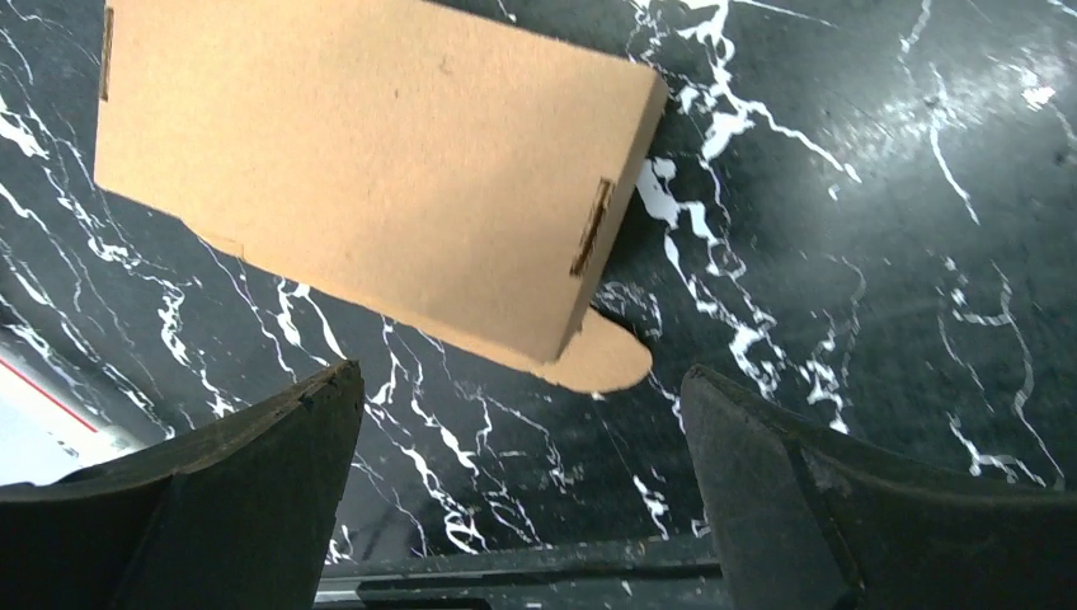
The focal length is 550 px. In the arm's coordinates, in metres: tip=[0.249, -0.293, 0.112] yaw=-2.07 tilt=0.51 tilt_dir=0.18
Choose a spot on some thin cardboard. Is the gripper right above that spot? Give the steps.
Thin cardboard: at (390, 145)
Where the gripper would land: (547, 330)
Error right in the picture ≈ -0.054 m
Error up in the picture ≈ 0.051 m
Picture right, in the arm's axes = (cos(yaw), sin(yaw)) = (cos(-2.07), sin(-2.07)) = (-0.479, -0.878)
Picture up, in the arm's axes = (-sin(yaw), cos(yaw)) = (0.878, -0.479)
Move = error right · picture right + error up · picture up = -0.054 · (-0.479, -0.878) + 0.051 · (0.878, -0.479) = (0.071, 0.023) m
New position = tip + move = (0.249, -0.293) + (0.071, 0.023) = (0.320, -0.270) m
Distance to move = √(0.071² + 0.023²) = 0.075 m
Lined up (within 0.02 m)? 0.075 ≥ 0.02, so no
